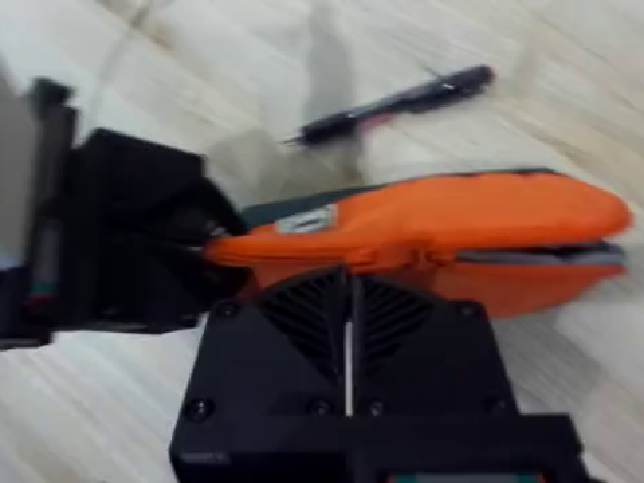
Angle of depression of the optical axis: 77°
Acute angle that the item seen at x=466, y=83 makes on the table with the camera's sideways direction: 15°
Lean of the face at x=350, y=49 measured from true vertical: 90°
